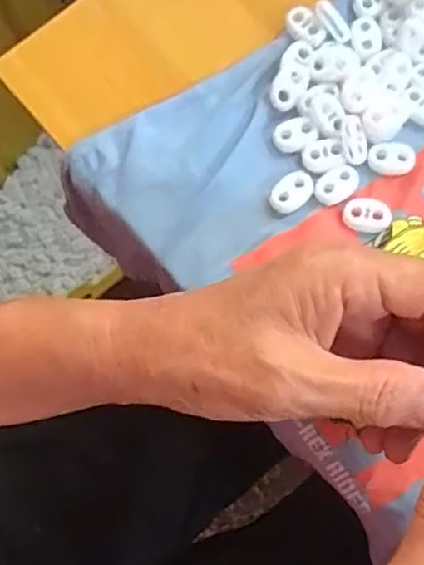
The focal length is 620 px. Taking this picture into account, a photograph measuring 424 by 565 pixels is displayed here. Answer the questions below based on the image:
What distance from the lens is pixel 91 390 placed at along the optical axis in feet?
0.80

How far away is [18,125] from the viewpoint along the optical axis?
2.917 ft

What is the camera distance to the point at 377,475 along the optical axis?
0.26 m

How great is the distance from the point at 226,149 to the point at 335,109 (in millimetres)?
55

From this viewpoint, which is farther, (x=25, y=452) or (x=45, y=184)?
(x=45, y=184)

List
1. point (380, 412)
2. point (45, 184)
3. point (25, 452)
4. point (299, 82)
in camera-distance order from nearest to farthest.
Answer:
point (380, 412)
point (299, 82)
point (25, 452)
point (45, 184)

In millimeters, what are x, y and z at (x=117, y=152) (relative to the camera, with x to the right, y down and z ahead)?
(-44, -61, 325)

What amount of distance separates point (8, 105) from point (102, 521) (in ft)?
2.02

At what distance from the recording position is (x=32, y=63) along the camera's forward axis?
36.7 centimetres

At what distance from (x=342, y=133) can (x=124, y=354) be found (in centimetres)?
15.6

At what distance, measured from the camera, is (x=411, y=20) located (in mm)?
311

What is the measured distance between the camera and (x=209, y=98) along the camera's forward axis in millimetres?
326

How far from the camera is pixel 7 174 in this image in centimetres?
92.2

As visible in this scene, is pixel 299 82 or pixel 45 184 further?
pixel 45 184

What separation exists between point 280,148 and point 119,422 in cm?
20.9

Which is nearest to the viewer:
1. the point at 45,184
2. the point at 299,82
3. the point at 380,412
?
the point at 380,412

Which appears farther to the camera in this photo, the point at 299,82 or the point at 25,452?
the point at 25,452

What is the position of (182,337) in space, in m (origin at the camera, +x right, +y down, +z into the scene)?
(-0.010, 0.020, 0.218)

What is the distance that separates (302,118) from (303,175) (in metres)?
0.03

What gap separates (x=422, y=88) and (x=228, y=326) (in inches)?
6.97

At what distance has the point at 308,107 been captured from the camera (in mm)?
315

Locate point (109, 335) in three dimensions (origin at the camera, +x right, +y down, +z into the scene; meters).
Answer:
(-0.037, 0.021, 0.237)

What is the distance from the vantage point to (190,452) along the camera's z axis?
1.356 ft
